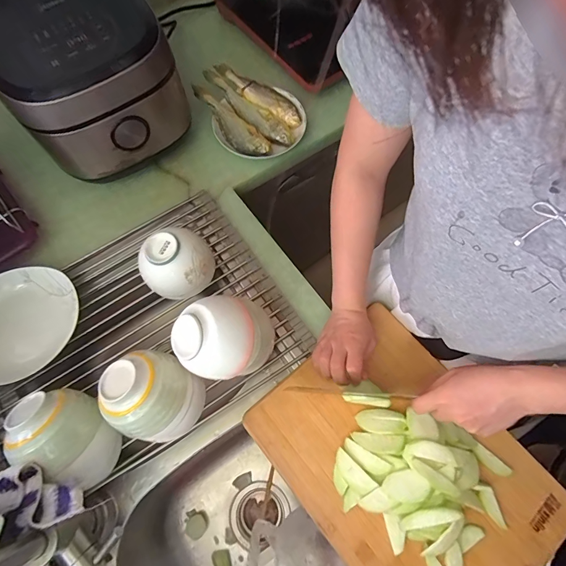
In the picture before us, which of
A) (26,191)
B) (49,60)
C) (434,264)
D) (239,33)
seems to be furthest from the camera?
(239,33)

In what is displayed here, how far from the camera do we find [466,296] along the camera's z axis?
0.325 meters

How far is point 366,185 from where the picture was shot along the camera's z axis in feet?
1.390

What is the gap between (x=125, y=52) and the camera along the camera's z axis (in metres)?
0.484

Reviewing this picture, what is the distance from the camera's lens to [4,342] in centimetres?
51.8

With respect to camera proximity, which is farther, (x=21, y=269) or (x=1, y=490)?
(x=21, y=269)

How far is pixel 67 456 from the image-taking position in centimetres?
41.7

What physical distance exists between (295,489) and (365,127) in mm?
456

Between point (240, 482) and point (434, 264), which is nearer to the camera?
point (434, 264)

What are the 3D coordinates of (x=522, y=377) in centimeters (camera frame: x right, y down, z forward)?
(24.8, 9.8, 36.2)

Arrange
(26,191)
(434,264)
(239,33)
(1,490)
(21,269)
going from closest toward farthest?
(434,264) → (1,490) → (21,269) → (26,191) → (239,33)

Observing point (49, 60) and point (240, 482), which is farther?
point (240, 482)

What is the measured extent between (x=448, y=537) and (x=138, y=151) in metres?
0.709

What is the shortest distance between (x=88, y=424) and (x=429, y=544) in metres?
0.447

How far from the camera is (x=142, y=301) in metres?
0.570

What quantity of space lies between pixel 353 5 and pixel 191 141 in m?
0.417

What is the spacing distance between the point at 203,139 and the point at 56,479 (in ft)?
1.945

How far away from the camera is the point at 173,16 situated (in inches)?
31.84

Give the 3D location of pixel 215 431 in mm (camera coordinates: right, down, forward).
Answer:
(-101, 223, 523)

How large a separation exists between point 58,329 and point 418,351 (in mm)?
558

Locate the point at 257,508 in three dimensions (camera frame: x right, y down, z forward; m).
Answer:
(-0.049, 0.441, 0.683)

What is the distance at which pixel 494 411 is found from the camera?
1.220ft

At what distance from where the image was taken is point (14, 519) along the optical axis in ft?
1.212
